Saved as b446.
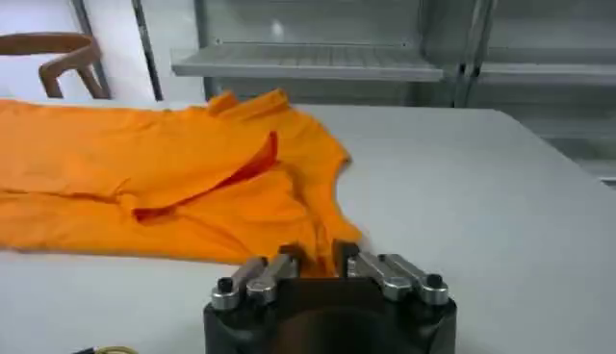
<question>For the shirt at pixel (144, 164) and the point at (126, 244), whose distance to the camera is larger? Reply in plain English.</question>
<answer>In terms of distance to the camera, between the shirt at pixel (144, 164) and the point at (126, 244) the larger belongs to the shirt at pixel (144, 164).</answer>
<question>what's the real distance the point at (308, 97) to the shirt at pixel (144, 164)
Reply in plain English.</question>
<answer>In the real scene, the point at (308, 97) and the shirt at pixel (144, 164) are separated by 113.6 cm, point to point.</answer>
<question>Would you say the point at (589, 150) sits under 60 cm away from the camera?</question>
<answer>no</answer>
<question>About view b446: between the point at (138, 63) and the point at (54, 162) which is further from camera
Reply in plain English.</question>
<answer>When the point at (138, 63) and the point at (54, 162) are compared by camera distance, the farther is the point at (138, 63).</answer>
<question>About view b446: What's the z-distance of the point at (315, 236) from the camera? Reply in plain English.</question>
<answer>The point at (315, 236) appears at a camera distance of 24.9 cm.</answer>
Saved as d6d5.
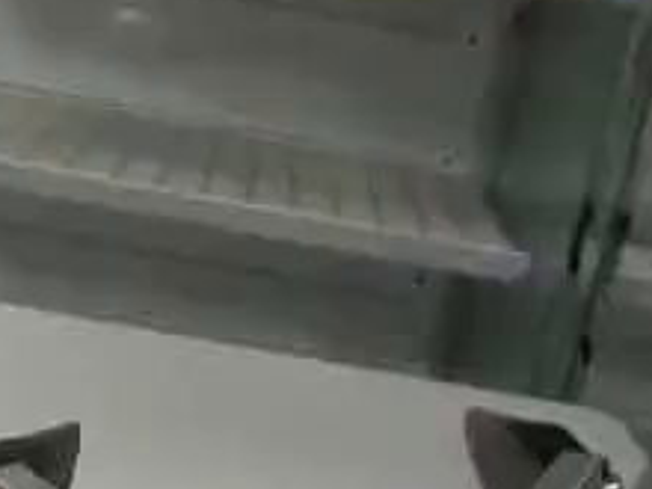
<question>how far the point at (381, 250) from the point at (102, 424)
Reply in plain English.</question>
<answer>Between the point at (381, 250) and the point at (102, 424), the distance is 74.3 cm.</answer>
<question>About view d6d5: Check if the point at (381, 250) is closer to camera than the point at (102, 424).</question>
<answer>no</answer>
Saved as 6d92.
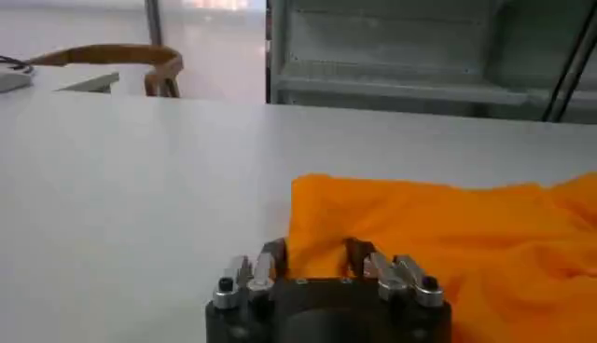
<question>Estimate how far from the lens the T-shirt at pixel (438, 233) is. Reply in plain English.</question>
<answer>Seen from the camera, the T-shirt at pixel (438, 233) lies at a depth of 24.0 cm.</answer>
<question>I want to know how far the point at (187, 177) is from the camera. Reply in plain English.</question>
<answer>The point at (187, 177) lies at roughly 32.4 cm from the camera.</answer>
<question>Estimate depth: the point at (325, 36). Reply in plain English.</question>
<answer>Looking through the camera, the point at (325, 36) is about 136.9 cm away.</answer>
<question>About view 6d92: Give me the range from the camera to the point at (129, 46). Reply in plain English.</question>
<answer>The depth of the point at (129, 46) is 149.3 cm.</answer>
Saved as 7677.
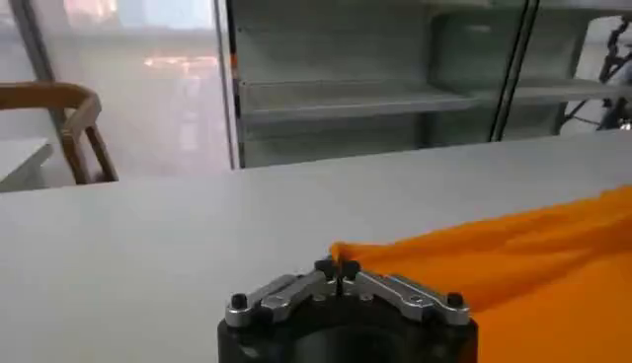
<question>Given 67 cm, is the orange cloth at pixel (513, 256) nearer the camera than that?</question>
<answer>yes</answer>
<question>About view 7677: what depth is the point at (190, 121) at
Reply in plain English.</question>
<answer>The point at (190, 121) has a depth from the camera of 153.9 cm.</answer>
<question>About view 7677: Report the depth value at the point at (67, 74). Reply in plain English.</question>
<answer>As far as I can tell, the point at (67, 74) is 133.4 cm from the camera.</answer>
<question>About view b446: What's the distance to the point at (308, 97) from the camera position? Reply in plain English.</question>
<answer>The distance from the camera to the point at (308, 97) is 141.8 cm.</answer>
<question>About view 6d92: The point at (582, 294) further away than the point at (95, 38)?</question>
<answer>no</answer>
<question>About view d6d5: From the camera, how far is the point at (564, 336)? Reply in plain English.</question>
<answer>The range from the camera to the point at (564, 336) is 116.9 cm.</answer>
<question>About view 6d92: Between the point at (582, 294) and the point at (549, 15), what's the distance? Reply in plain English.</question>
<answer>The point at (582, 294) and the point at (549, 15) are 123.6 cm apart.</answer>
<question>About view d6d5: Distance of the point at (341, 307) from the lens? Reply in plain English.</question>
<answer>The camera sees the point at (341, 307) at a depth of 161.4 cm.</answer>
